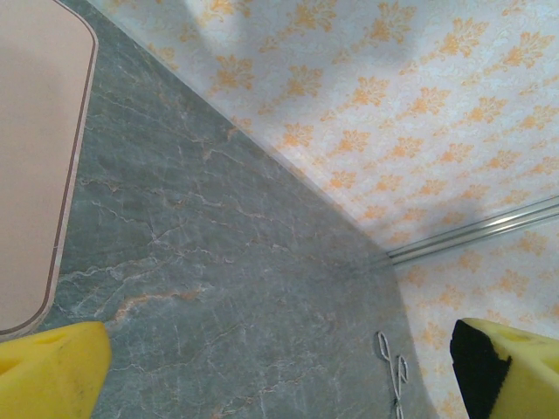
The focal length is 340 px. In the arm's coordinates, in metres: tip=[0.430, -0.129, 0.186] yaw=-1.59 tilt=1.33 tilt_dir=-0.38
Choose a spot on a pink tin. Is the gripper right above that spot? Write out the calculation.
Pink tin: at (35, 157)
Spot straight below the gripper: (3, 408)
Error right in the picture ≈ -0.060 m (measured parallel to the ground, though from here the point appears right of the landing spot)
Error up in the picture ≈ 0.078 m
Picture right, in the arm's axes = (cos(yaw), sin(yaw)) = (cos(-1.59), sin(-1.59)) = (-0.019, -1.000)
Picture up, in the arm's axes = (-sin(yaw), cos(yaw)) = (1.000, -0.019)
Move = error right × picture right + error up × picture up = -0.060 × (-0.019, -1.000) + 0.078 × (1.000, -0.019) = (0.079, 0.059) m
Goal = tip + move = (0.430, -0.129) + (0.079, 0.059) = (0.509, -0.070) m
Length of the move = √(0.079² + 0.059²) = 0.099 m
Lined up (within 0.02 m)? 0.099 ≥ 0.02, so no
